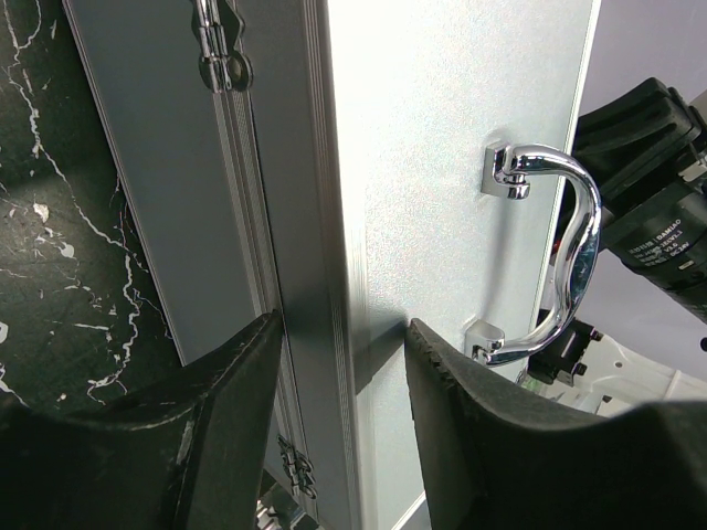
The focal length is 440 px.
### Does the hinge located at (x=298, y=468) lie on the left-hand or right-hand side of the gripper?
left

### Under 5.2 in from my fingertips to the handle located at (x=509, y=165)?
yes

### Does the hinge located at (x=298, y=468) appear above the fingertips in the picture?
no

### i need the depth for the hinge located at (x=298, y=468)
7.5 in

